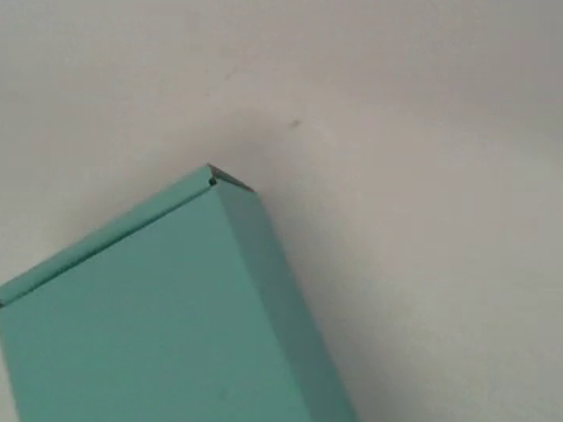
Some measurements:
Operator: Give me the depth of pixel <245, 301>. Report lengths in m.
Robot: About 0.188 m from the camera.
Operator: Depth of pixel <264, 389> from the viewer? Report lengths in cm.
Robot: I'd say 18.2 cm.
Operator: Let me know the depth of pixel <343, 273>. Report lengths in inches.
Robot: Estimated at 8.9 in.
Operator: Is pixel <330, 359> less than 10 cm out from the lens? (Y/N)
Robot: N
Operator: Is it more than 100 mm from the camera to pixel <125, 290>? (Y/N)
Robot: Y
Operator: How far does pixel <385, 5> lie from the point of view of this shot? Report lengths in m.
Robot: Somewhere near 0.239 m.
